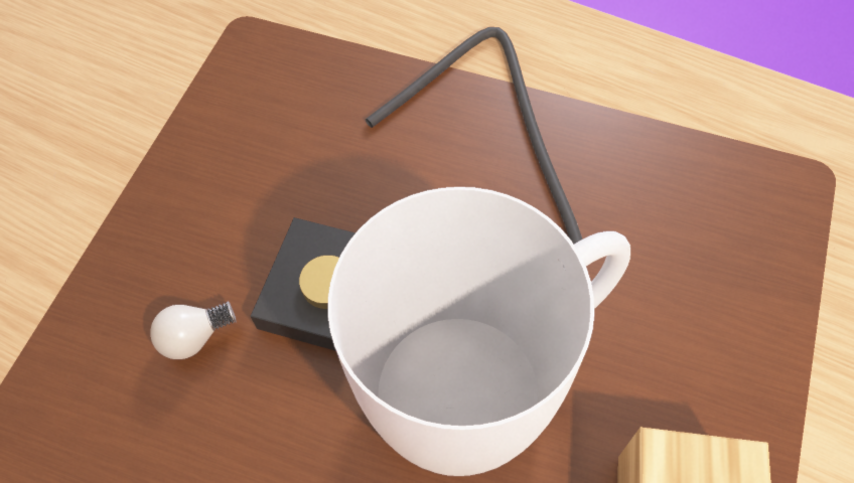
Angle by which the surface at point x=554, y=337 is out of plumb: 6 degrees
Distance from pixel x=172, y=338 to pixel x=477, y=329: 15.1cm
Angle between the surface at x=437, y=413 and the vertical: 90 degrees
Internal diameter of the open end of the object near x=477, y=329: 9.6cm
